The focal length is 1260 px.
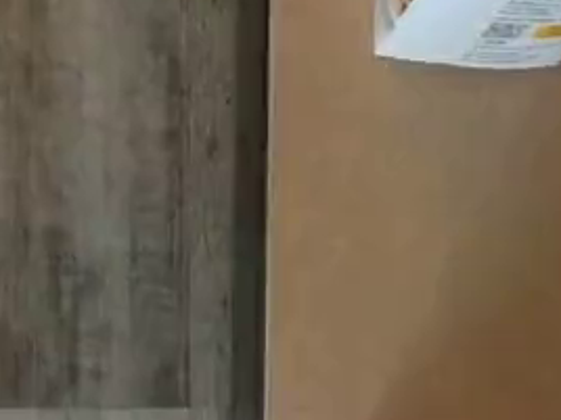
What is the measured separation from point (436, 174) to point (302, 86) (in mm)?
48

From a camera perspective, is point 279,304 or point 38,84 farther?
point 38,84

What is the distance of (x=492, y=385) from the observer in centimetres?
36.8

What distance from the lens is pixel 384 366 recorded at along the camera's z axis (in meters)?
0.36

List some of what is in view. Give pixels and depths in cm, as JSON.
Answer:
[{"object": "bottom shelf", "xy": [541, 235], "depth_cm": 38.0}]

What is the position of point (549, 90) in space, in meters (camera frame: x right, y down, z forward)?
(0.083, -0.037, 0.391)

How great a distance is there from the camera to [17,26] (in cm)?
45.0

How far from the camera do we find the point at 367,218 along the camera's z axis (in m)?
0.38

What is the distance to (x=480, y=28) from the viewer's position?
0.35 meters

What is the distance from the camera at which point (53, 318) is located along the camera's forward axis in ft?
1.40

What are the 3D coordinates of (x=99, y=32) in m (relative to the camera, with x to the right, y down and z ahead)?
(-0.064, -0.063, 0.454)

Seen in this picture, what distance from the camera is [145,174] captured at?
1.459 ft

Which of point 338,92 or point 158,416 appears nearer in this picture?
point 338,92

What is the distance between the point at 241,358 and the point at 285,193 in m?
0.08

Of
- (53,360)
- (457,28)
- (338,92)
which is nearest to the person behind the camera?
(457,28)

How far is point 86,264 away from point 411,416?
0.437 ft

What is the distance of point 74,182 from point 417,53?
0.13 metres

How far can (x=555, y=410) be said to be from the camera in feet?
1.21
